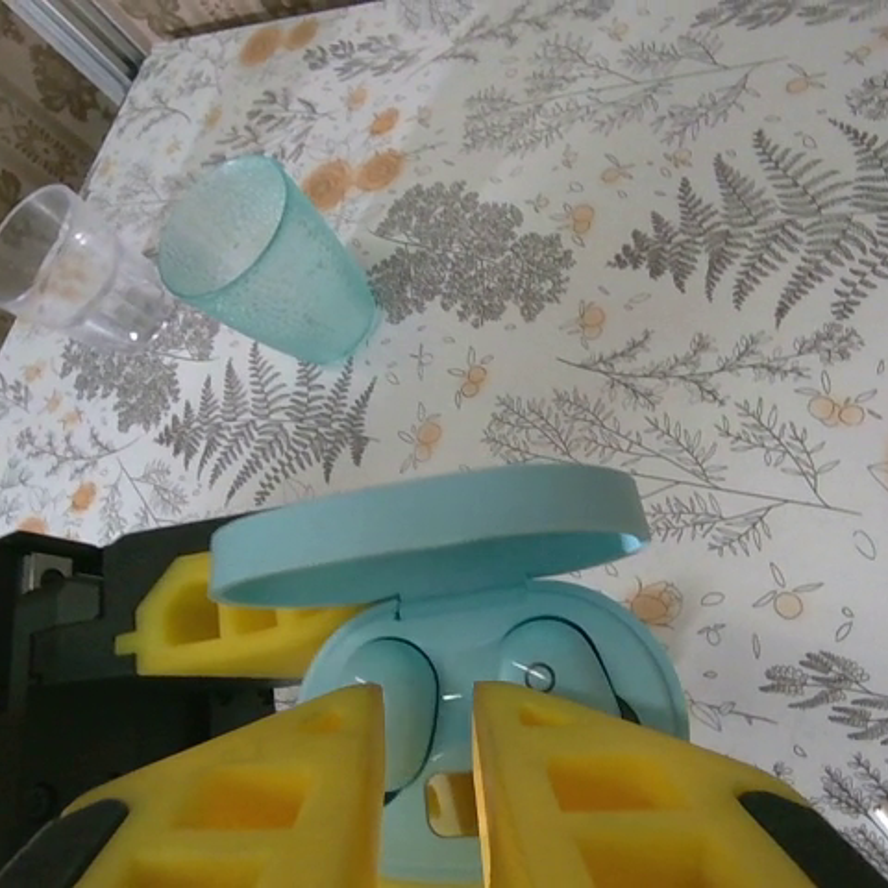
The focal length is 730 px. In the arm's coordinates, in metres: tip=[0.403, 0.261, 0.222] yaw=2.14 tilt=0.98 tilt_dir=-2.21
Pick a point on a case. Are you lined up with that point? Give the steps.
Case: pixel (646, 676)
Where the gripper would land if lowered straight down: (469, 725)
Error right in the image ≈ 0.024 m
Error up in the image ≈ 0.006 m
Image right, in the arm's axes = (cos(yaw), sin(yaw)) = (cos(2.14), sin(2.14)) = (-0.539, 0.842)
Image up, in the arm's axes = (-sin(yaw), cos(yaw)) = (-0.842, -0.539)
Move = error right · image right + error up · image up = 0.024 · (-0.539, 0.842) + 0.006 · (-0.842, -0.539) = (-0.018, 0.017) m
Goal = tip + move = (0.403, 0.261) + (-0.018, 0.017) = (0.385, 0.278) m
Distance to move = √((-0.018)² + 0.017²) = 0.025 m
Lined up (within 0.02 m)? 0.025 ≥ 0.02, so no
